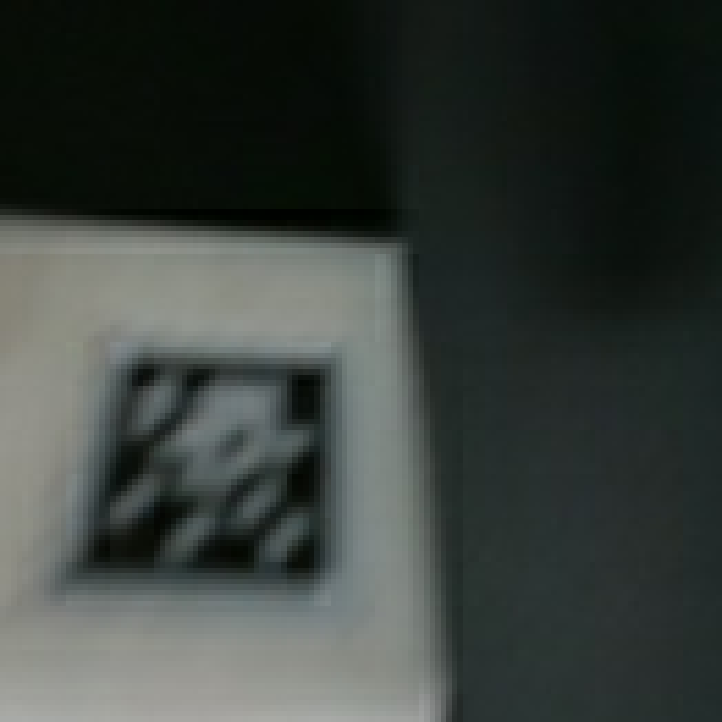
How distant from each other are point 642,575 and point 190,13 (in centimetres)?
7.6

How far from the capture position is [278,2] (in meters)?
0.10

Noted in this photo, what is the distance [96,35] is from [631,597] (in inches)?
3.32

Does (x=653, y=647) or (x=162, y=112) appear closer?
(x=162, y=112)

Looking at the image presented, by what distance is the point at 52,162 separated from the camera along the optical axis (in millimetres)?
107

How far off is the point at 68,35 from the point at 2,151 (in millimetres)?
12

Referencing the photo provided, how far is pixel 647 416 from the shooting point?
0.12 m

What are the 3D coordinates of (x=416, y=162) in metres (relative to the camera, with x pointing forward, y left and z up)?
(0.109, -0.007, 0.014)

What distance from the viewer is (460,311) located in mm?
113

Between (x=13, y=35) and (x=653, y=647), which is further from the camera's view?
(x=653, y=647)

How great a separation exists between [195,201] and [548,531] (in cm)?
5.5

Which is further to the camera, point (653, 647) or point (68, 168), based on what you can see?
point (653, 647)

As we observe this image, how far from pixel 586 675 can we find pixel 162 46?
7.8 centimetres

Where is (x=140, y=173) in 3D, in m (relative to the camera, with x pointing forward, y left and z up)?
(0.108, 0.027, 0.013)

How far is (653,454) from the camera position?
12.0 centimetres

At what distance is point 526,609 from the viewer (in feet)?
0.41

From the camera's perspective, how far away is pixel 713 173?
0.364 feet

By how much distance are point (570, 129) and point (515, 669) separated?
0.151ft

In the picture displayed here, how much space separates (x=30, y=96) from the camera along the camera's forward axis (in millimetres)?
105

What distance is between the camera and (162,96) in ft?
0.35

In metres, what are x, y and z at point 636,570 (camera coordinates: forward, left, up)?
(0.125, -0.039, -0.017)
